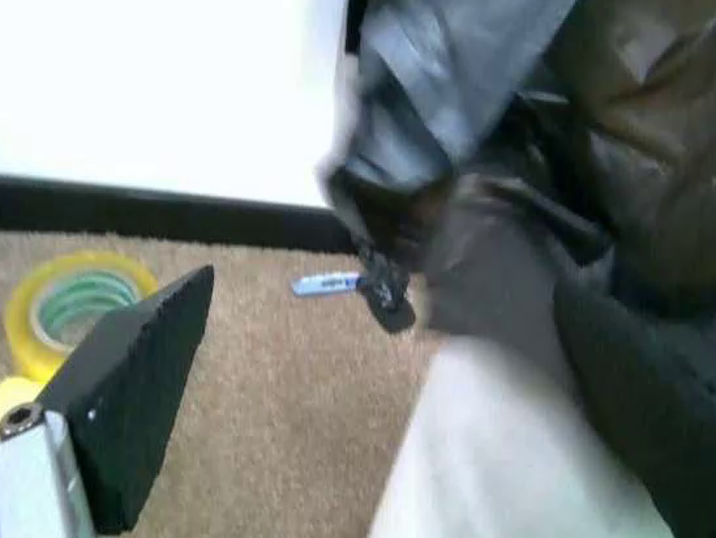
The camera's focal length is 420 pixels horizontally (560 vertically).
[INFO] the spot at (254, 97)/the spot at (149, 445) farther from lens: The spot at (254, 97).
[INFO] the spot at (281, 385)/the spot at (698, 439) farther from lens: The spot at (281, 385).
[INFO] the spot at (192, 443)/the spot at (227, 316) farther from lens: The spot at (227, 316).
